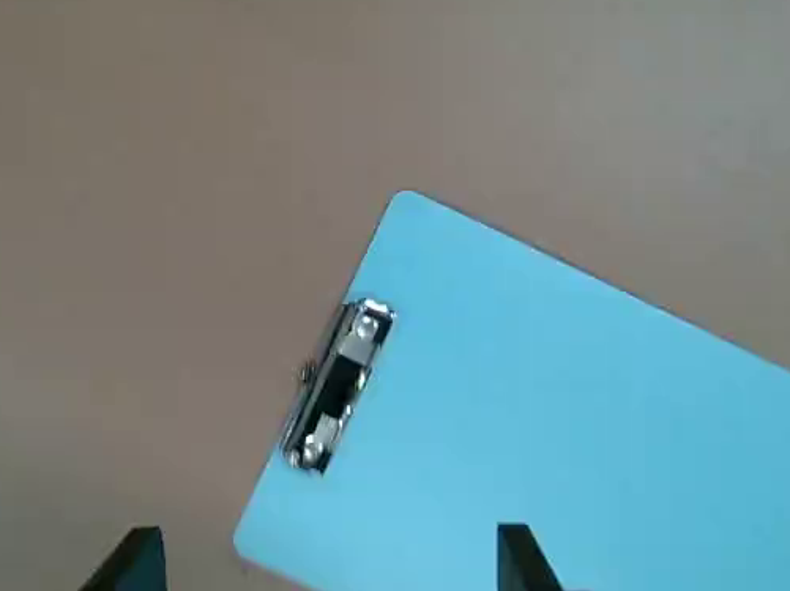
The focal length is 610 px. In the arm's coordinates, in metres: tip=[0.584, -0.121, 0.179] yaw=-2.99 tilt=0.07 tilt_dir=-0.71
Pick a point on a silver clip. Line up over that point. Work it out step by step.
Silver clip: at (333, 379)
Spot straight below the gripper: (370, 400)
Error right in the image ≈ -0.020 m
Error up in the image ≈ 0.012 m
Image right, in the arm's axes = (cos(yaw), sin(yaw)) = (cos(-2.99), sin(-2.99)) = (-0.989, -0.151)
Image up, in the arm's axes = (-sin(yaw), cos(yaw)) = (0.151, -0.989)
Move = error right · image right + error up · image up = -0.020 · (-0.989, -0.151) + 0.012 · (0.151, -0.989) = (0.022, -0.009) m
New position = tip + move = (0.584, -0.121) + (0.022, -0.009) = (0.606, -0.130) m
Length of the move = √(0.022² + (-0.009)²) = 0.024 m
Lined up before the move (within 0.02 m)? 0.024 ≥ 0.02, so no
